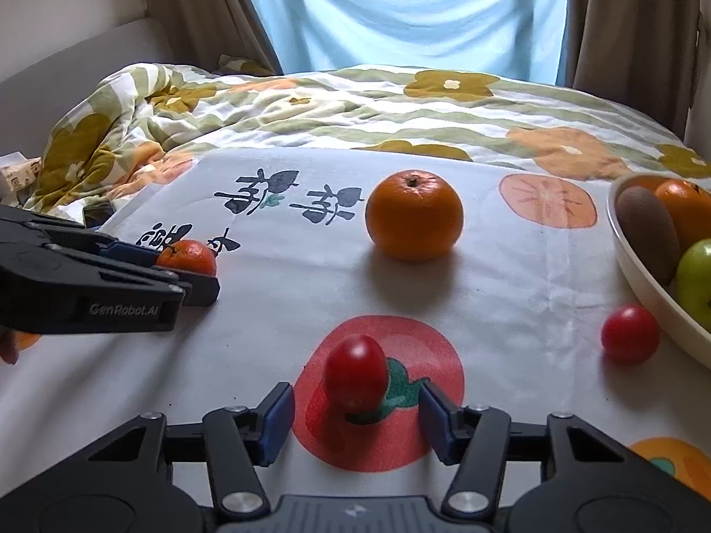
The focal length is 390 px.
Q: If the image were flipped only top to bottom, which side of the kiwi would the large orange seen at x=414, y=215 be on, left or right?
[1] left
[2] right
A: [1]
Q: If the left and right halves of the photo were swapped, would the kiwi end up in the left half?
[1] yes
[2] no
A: [1]
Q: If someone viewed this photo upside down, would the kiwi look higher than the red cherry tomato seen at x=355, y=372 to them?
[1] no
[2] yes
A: [1]
